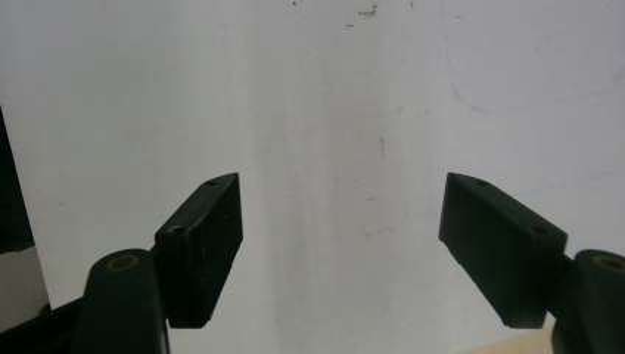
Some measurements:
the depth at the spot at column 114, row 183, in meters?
0.21 meters
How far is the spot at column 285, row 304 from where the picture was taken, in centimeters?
24 centimeters
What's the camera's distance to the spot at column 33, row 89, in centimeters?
19 centimeters
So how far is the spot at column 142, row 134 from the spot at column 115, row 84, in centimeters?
3 centimeters
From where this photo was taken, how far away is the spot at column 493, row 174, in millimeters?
262 millimeters
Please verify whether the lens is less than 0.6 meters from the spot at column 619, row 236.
Yes
